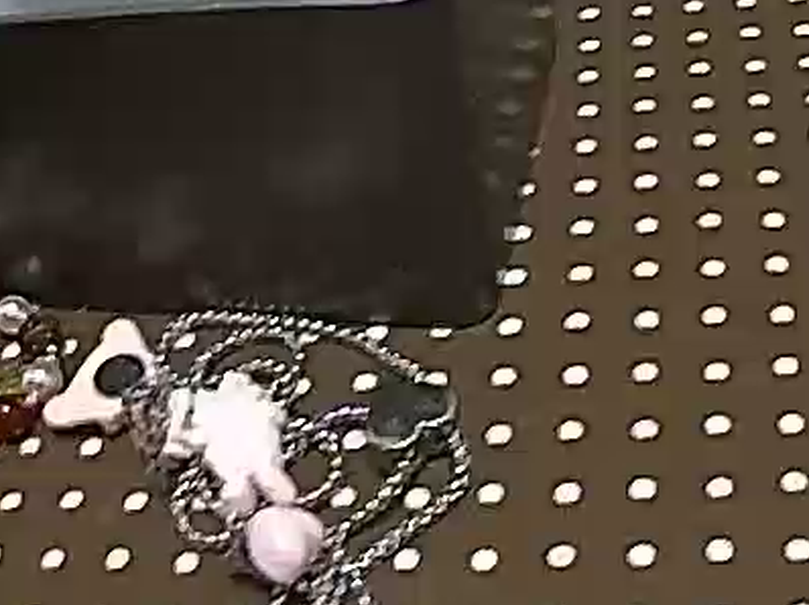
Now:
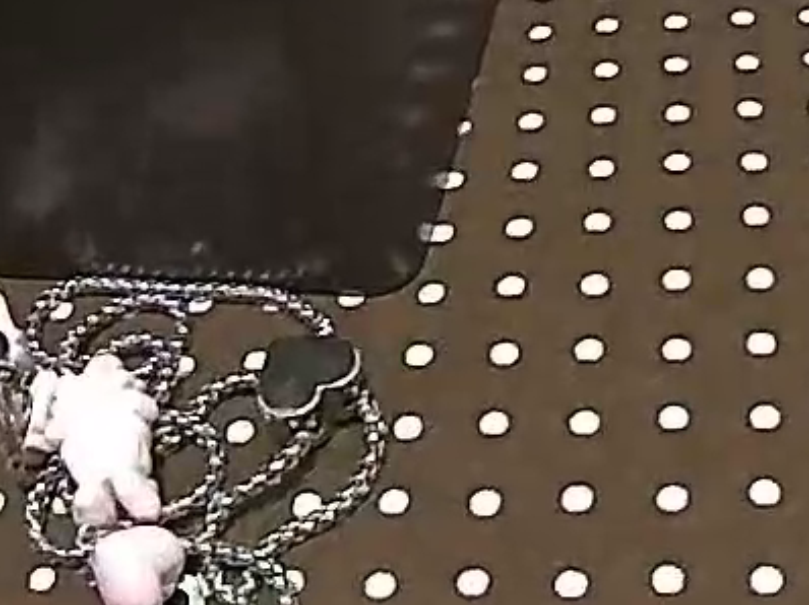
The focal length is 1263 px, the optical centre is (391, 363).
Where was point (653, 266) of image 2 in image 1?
[695, 305]
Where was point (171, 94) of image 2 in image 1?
[310, 154]
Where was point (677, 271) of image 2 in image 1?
[715, 308]
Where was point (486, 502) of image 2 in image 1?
[569, 493]
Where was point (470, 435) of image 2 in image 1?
[552, 440]
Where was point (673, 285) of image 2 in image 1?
[713, 320]
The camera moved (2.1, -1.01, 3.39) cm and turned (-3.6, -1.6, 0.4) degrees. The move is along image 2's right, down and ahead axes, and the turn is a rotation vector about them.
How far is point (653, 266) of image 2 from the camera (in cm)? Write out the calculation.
In image 1: (695, 305)
Lens distortion: small
With the camera's turn undone = (695, 305) rotated by (3.6, 1.6, -0.4) degrees = (733, 222)
Shift in x = 733 − 653 = 80 px
Pixels from centre = 733 − 391 = 342 px
Depth = (focal length × move right − pixels from centre × move ahead) / shift = (1263 × 2.1 − 342 × 3.39) / 80 = (2652.3 − 1159.38) / 80 = 1492.92 / 80 = 18.7 cm
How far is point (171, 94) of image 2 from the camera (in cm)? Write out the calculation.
In image 1: (310, 154)
Lens distortion: small
With the camera's turn undone = (310, 154) rotated by (3.6, 1.6, -0.4) degrees = (343, 72)
Shift in x = 343 − 171 = 172 px
Pixels from centre = 343 − 391 = -48 px
Depth = (focal length × move right − pixels from centre × move ahead) / shift = (1263 × 2.1 − (-48) × 3.39) / 172 = (2652.3 − (-162.72)) / 172 = 2815.02 / 172 = 16.4 cm
